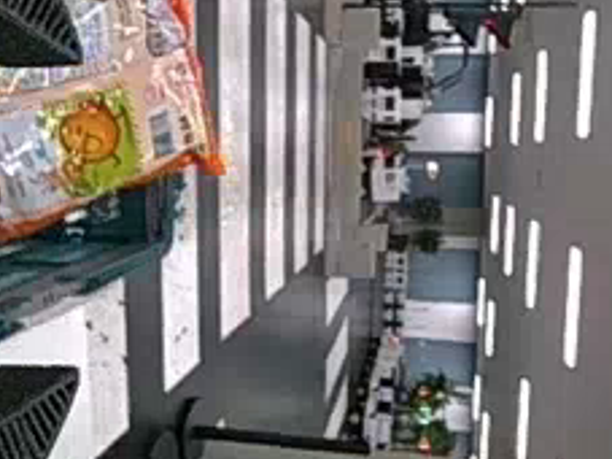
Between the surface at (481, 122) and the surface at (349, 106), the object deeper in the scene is the surface at (481, 122).
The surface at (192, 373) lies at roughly 292 centimetres from the camera.
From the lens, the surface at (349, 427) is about 915 centimetres away.
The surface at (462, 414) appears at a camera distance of 1410 centimetres.
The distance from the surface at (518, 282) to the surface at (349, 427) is 359 centimetres.
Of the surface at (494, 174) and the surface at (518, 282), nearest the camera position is the surface at (518, 282).
